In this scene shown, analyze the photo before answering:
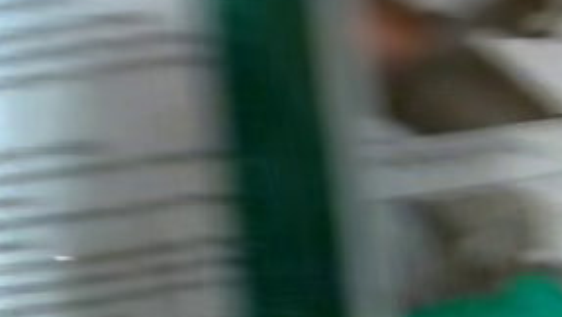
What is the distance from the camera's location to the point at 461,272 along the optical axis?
0.372 feet

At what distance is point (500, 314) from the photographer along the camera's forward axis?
114 mm

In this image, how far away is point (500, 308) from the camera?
11.4 centimetres

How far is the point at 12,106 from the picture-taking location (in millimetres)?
113

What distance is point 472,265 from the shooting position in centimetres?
11.3

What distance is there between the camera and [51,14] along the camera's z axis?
0.368 ft

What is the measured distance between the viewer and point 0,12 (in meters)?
0.112
